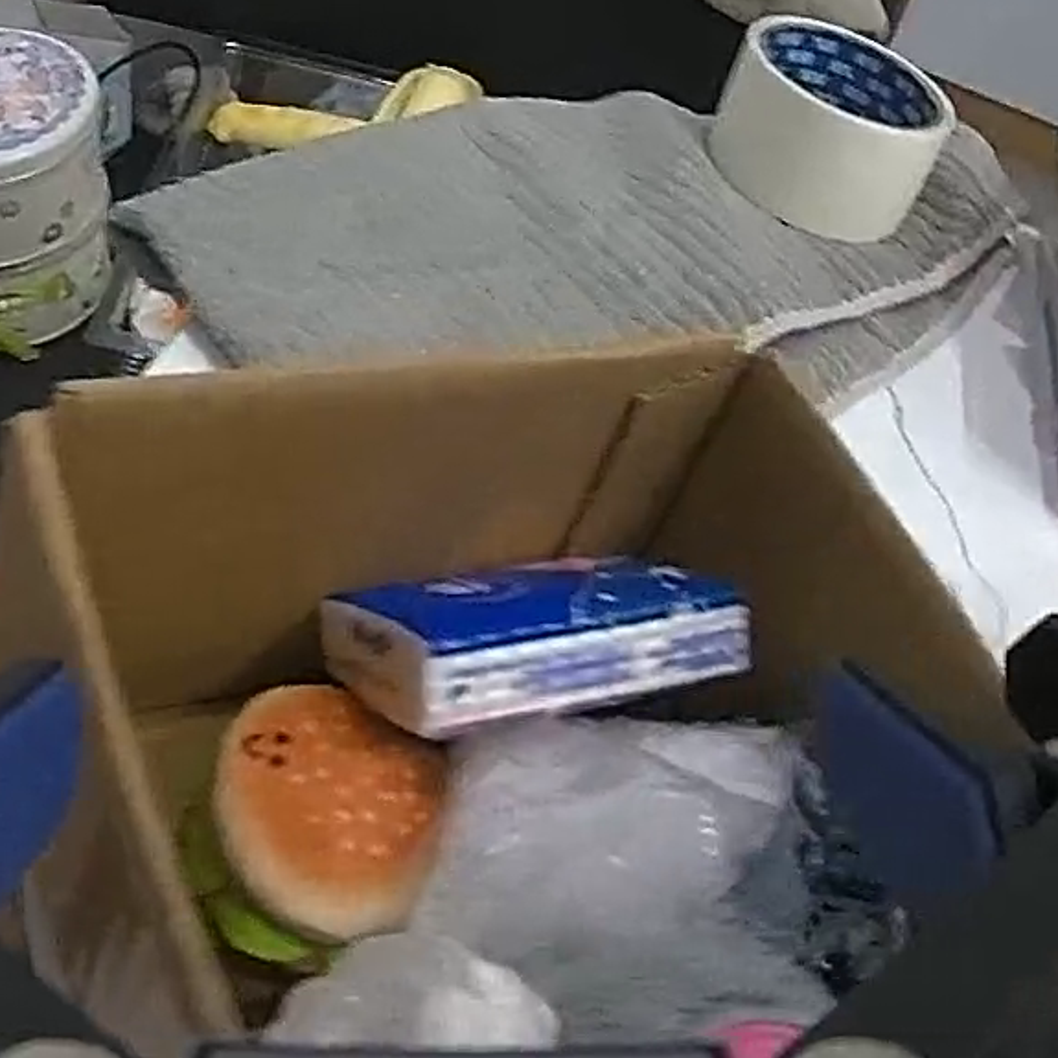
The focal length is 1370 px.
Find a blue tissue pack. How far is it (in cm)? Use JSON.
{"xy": [536, 644], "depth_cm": 24.6}
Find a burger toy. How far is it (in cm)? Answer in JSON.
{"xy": [322, 823], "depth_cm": 23.4}
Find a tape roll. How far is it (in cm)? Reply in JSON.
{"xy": [830, 126], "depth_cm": 47.3}
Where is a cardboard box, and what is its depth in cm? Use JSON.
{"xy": [291, 484], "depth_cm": 24.7}
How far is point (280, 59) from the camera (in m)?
0.95
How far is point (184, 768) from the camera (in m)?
0.27
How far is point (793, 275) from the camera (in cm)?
46.6
